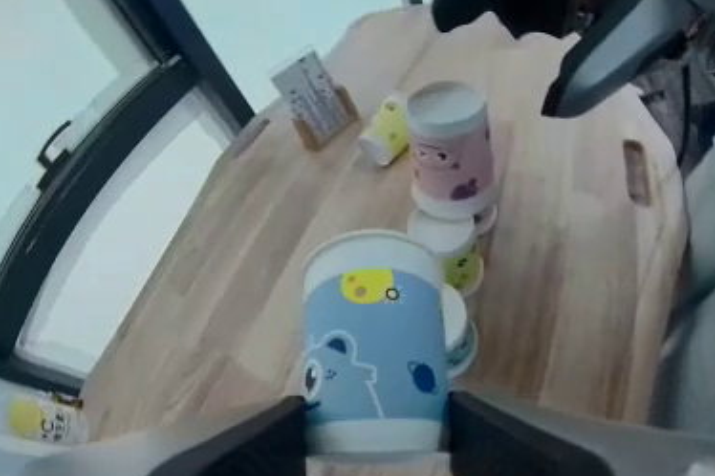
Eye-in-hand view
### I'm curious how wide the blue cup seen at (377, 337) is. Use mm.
51 millimetres

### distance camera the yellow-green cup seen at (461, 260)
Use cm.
22.4 centimetres

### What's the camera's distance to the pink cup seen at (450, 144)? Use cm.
17.4 centimetres

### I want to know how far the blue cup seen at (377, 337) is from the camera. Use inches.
3.7 inches

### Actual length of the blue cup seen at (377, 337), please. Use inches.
3.0 inches

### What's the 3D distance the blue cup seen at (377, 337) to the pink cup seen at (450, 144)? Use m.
0.135 metres

